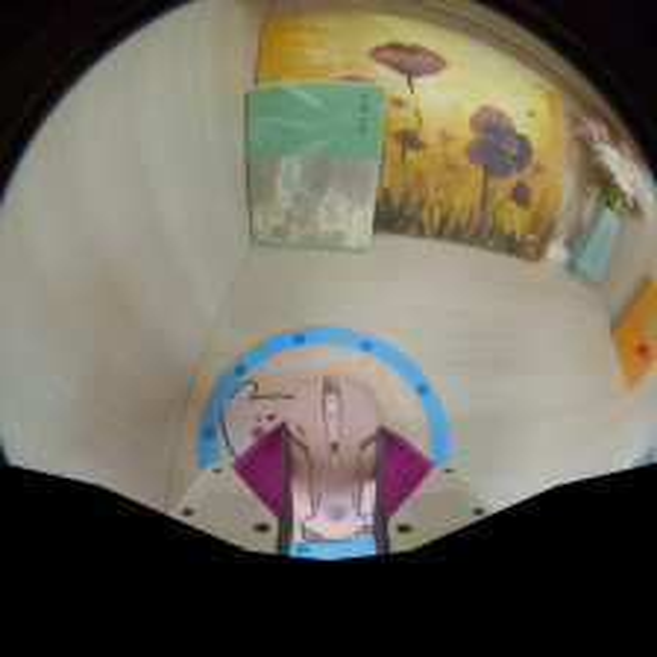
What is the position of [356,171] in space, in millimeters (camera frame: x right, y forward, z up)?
(33, 268, 189)

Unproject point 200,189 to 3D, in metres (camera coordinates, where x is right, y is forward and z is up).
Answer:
(-0.122, 0.196, 0.132)

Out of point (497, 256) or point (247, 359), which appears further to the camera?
point (497, 256)

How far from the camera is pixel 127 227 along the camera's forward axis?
0.387 ft

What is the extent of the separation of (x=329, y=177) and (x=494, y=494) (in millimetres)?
382

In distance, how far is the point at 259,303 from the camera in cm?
28.6

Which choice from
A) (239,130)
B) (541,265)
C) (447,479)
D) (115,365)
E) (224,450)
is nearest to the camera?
(447,479)

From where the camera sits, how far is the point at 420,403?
0.210 meters

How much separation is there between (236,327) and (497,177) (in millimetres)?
410

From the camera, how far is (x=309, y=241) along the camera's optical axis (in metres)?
0.337

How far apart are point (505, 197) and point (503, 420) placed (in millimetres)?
316

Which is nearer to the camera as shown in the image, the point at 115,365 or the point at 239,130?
the point at 115,365

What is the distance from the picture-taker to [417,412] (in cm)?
20.6

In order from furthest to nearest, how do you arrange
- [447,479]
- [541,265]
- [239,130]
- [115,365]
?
[541,265] → [239,130] → [115,365] → [447,479]

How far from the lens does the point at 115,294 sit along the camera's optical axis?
0.392 ft

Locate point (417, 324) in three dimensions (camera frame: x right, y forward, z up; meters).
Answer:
(0.096, 0.265, 0.004)

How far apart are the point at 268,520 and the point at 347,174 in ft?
1.075

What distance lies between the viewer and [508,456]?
0.170 meters

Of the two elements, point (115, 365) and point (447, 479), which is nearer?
point (447, 479)

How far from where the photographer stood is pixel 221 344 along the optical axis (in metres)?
0.252

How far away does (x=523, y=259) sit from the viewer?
1.122 feet

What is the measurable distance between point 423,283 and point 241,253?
23.9cm

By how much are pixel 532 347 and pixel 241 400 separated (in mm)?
332
